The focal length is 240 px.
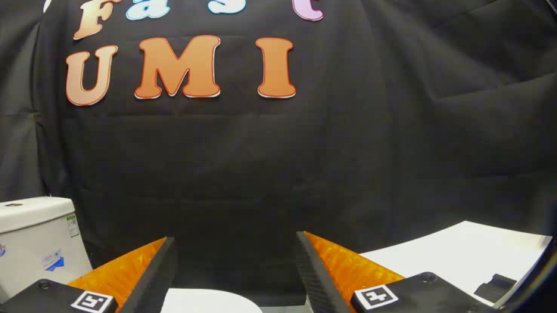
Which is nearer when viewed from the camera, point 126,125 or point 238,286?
point 126,125

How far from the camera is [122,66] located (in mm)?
1013

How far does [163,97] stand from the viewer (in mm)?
1069

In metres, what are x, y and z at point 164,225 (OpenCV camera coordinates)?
(-0.580, 0.436, 1.140)

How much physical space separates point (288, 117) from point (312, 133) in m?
0.15

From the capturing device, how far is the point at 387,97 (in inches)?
48.51

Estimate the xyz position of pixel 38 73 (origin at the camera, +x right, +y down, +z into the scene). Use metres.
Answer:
(-1.453, -0.555, 0.842)

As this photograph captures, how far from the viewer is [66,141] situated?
3.313ft

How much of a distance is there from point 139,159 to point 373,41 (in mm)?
1514

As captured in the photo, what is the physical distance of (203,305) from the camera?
1.787ft

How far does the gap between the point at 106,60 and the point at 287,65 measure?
3.312 feet

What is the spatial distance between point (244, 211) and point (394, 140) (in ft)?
2.96

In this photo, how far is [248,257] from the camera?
3.978 feet

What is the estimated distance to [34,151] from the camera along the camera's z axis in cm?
86.6

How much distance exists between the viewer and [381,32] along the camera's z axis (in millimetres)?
1186

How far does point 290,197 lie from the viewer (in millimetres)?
1206

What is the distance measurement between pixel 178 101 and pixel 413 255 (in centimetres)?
118.6

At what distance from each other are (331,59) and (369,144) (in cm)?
55.4

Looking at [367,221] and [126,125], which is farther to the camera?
[367,221]

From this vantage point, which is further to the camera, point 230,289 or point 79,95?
point 230,289

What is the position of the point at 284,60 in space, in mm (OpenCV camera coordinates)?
(44, -561, 1161)
